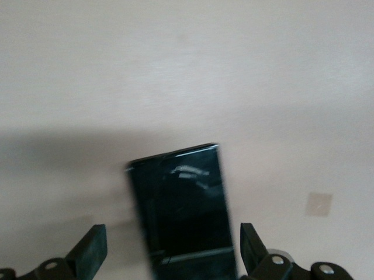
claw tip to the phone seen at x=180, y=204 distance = 1.9cm.
